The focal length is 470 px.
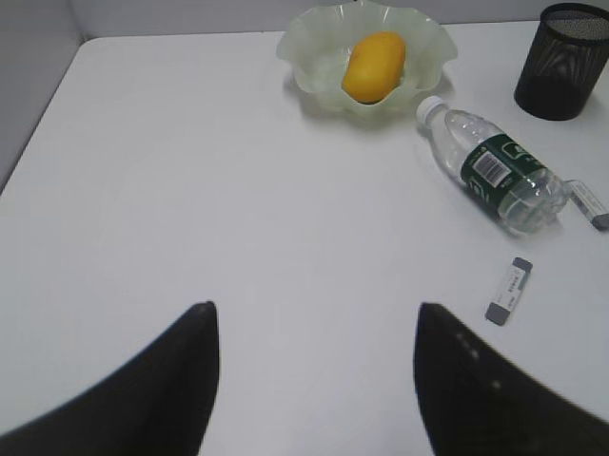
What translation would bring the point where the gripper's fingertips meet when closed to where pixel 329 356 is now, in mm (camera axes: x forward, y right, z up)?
(244, 17, -78)

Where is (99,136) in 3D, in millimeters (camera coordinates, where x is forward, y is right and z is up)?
(544, -237, 87)

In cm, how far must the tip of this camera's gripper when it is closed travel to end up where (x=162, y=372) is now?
4.6

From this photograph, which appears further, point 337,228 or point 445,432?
point 337,228

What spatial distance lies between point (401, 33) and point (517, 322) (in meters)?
0.40

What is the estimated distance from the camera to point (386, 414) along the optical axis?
1.099 feet

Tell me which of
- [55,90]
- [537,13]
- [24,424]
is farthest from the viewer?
[537,13]

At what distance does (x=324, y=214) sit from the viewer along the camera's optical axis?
1.501 ft

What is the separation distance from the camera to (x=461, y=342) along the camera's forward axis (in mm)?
95

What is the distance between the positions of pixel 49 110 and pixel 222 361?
40.5 cm

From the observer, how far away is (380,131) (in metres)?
0.54

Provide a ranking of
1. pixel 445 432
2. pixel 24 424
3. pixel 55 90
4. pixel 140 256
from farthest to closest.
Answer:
1. pixel 55 90
2. pixel 140 256
3. pixel 24 424
4. pixel 445 432

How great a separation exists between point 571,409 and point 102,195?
0.48 metres

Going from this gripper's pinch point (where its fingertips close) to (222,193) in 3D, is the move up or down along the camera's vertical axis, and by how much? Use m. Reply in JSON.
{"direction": "up", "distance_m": 0.054}

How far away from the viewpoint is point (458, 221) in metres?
0.45

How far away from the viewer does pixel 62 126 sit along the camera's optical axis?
556 mm

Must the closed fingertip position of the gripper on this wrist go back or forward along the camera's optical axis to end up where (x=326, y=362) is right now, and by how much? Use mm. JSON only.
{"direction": "forward", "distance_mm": 241}

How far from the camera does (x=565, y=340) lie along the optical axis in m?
0.37

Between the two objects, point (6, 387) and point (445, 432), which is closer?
point (445, 432)

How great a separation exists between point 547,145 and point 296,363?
1.185ft

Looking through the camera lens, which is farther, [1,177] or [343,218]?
[1,177]

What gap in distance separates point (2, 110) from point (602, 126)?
0.66 m

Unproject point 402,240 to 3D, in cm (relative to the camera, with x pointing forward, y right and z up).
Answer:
(43.4, 9.1, -2.7)

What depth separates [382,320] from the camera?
0.38m

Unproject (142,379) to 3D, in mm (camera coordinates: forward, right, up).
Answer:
(82, -28, -29)

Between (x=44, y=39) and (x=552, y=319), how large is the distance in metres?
0.64

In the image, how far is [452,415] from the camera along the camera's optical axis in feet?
0.30
